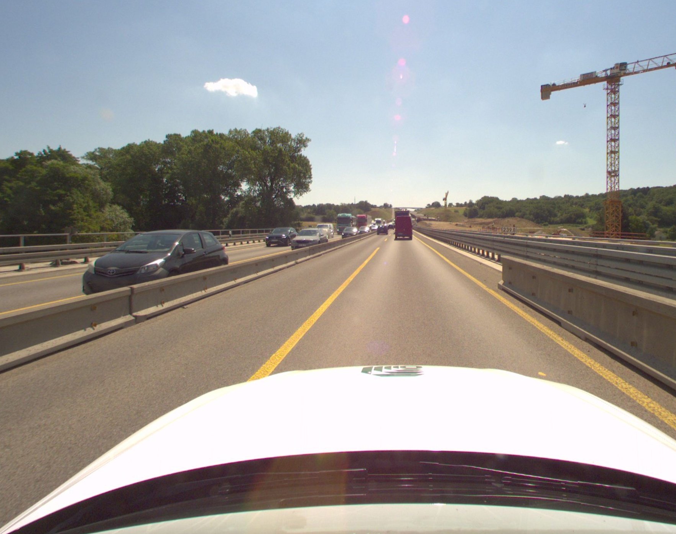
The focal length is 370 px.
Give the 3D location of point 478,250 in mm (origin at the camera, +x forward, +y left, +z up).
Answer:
(18676, -7414, 837)

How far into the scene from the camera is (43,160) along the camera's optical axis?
232ft

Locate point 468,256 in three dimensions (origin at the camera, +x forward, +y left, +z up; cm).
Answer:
(1734, -635, 48)

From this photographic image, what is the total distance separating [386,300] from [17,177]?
86447 mm

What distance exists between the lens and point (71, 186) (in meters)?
64.7

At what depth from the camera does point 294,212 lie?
79.0 m

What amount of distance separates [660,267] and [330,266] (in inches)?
442

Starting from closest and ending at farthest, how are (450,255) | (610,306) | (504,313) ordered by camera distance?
(610,306)
(504,313)
(450,255)

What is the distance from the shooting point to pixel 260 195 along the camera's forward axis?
74.6m

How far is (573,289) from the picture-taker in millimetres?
5114

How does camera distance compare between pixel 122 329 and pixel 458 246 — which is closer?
pixel 122 329

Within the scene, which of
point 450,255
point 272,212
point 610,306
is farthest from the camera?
point 272,212

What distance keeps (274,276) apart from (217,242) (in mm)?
1927

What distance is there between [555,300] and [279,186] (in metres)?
77.0

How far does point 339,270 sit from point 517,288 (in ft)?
22.2

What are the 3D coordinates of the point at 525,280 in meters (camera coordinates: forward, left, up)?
(7.18, -3.82, -0.28)

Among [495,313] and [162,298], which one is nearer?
[495,313]

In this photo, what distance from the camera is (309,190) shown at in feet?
255

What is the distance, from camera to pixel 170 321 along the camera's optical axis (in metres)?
6.73

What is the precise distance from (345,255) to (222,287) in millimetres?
11621

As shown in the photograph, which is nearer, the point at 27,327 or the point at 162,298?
the point at 27,327

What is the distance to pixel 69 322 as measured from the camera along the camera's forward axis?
18.1 ft

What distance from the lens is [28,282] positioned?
41.1 feet
